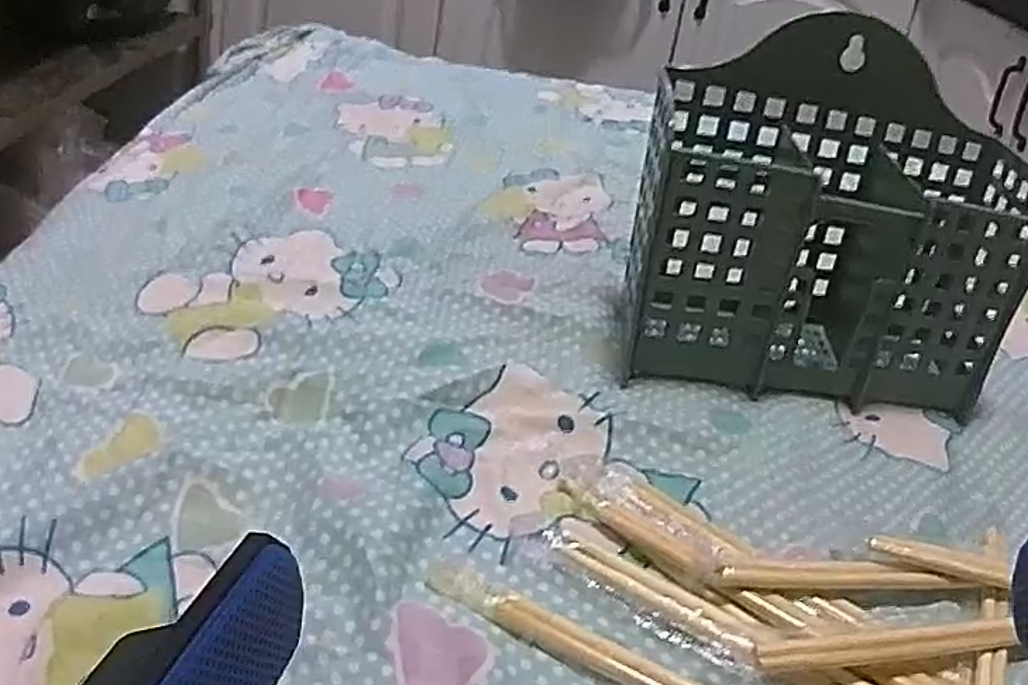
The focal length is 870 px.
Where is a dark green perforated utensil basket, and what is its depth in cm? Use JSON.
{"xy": [891, 199], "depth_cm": 37.8}
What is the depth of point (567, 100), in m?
0.71
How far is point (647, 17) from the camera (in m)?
1.44
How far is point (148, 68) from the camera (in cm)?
130.6
